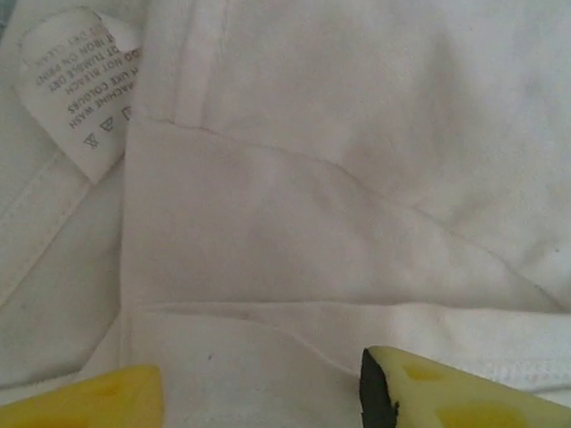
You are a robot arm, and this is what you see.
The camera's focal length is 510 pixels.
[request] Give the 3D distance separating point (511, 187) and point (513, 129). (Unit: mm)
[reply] 13 millimetres
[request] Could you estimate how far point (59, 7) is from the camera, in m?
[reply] 0.094 metres
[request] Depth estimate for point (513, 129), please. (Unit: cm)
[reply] 11.1 centimetres
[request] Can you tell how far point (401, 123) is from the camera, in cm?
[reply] 10.9 centimetres
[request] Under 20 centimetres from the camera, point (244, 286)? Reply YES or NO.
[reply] YES
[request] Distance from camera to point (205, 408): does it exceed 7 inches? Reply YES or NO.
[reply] NO
